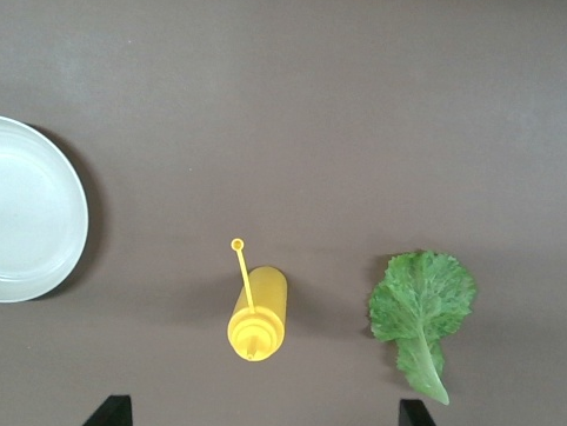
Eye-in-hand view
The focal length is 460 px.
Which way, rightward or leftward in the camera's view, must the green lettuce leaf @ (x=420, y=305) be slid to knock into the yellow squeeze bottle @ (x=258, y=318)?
leftward
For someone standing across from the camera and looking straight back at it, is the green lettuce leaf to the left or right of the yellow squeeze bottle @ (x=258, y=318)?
left
